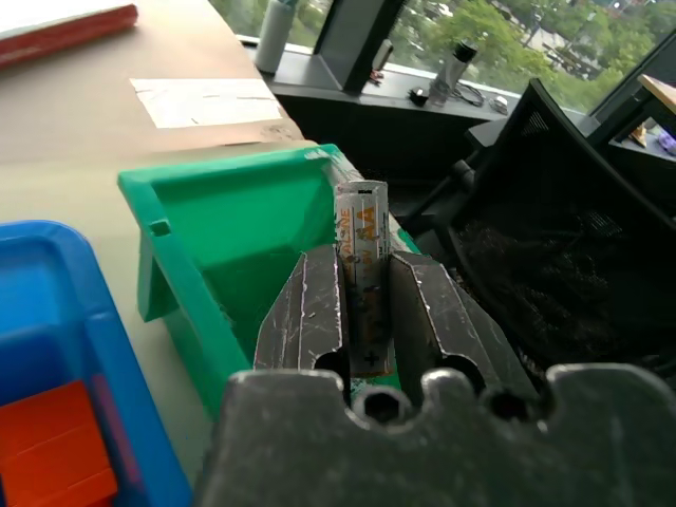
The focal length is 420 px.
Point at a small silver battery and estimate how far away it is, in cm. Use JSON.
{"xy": [362, 213], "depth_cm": 9.6}
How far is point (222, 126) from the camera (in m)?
0.425
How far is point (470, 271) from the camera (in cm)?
93.1
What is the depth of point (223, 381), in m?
0.148
